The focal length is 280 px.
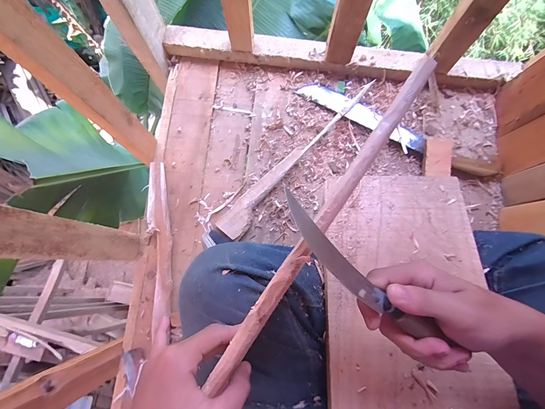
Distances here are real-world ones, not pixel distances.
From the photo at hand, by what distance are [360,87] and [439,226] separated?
1.170 ft

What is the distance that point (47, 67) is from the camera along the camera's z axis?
0.312 m

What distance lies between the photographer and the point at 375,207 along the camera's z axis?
0.408m

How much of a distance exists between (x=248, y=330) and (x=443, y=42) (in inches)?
23.35

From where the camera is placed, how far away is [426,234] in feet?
1.268

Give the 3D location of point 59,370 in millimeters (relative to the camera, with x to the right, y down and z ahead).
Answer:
(-296, 230, 391)

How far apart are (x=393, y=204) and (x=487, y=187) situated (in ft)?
0.980

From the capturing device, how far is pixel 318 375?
1.146 feet

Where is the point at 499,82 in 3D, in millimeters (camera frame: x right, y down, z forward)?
(471, -254, 586)

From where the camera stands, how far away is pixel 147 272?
547 millimetres

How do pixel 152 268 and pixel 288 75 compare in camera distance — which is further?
pixel 288 75

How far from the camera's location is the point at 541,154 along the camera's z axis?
19.92 inches

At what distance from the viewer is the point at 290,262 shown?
0.211m

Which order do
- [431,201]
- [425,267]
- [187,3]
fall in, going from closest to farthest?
[425,267] → [431,201] → [187,3]

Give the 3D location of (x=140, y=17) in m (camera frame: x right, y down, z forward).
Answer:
(-0.234, -0.330, 0.498)

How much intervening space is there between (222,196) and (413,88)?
429 millimetres

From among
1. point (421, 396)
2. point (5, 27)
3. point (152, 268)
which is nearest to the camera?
point (5, 27)

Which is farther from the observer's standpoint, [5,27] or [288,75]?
[288,75]

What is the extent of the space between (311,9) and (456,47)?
72.8 cm

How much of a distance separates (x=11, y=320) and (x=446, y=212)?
6.049ft

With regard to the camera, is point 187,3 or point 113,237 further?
point 187,3

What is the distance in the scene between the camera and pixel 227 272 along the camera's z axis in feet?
1.088

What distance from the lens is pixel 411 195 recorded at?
41.3 centimetres
